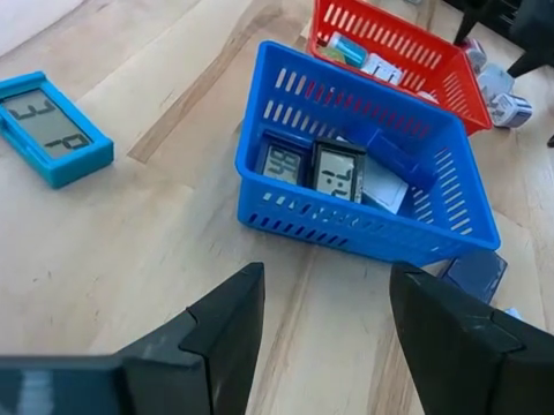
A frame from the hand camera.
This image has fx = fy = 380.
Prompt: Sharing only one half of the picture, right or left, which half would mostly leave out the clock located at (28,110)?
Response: Right.

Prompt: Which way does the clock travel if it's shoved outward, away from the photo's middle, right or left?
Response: Left.

